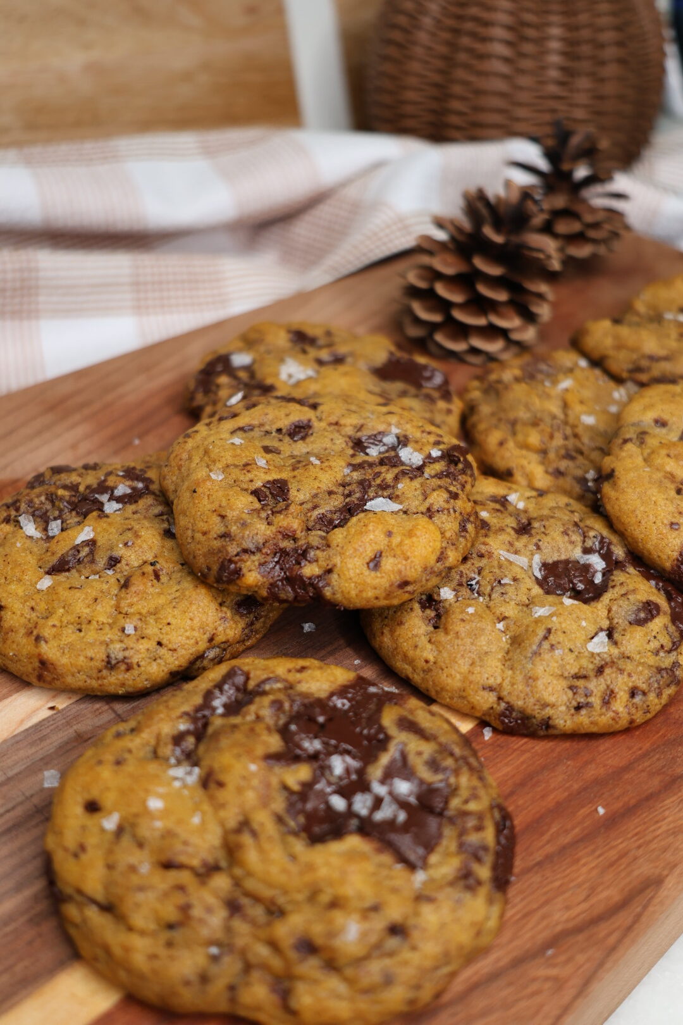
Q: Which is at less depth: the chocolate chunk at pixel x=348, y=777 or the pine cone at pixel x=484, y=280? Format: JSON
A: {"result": "chocolate chunk"}
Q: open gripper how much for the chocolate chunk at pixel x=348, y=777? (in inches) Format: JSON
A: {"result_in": 1}
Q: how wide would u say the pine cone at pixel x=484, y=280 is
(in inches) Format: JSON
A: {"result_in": 2}
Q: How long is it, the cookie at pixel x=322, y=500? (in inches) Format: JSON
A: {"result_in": 3}
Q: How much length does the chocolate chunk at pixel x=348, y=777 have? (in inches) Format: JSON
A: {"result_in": 2}
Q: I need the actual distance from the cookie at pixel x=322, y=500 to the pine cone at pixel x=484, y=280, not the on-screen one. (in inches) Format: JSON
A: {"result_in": 6}
